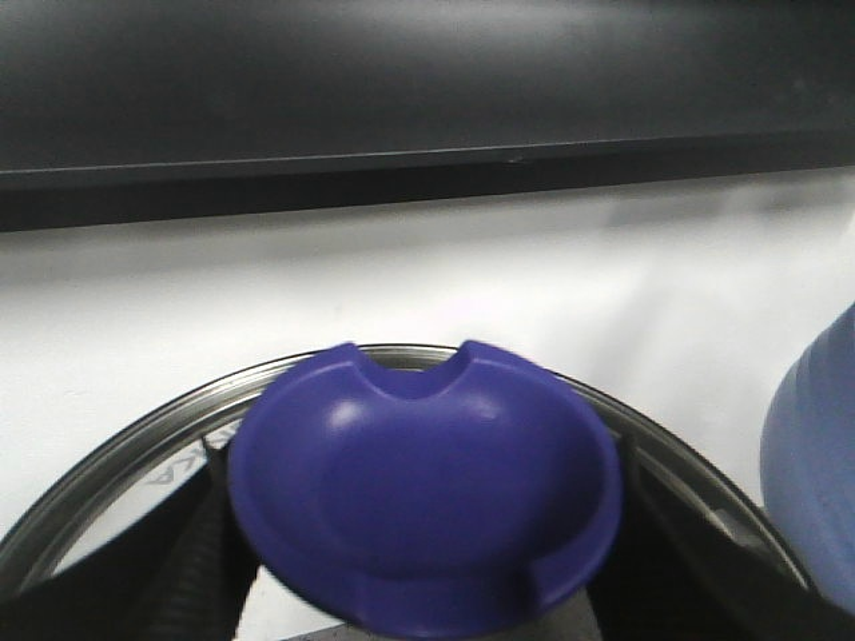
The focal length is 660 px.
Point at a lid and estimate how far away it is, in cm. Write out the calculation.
Pixel: (421, 494)
Opposite edges: (230, 495), (621, 487)
Size in pixels = √((621 − 230)² + (495 − 487)²) = 391 px
Real size ≈ 6.1 cm
Depth = focal length × real size ÷ size in pixels = 660 × 6.1 ÷ 391 = 10.3 cm
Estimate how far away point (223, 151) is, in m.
0.243
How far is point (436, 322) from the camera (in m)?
0.372
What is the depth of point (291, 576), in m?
0.089
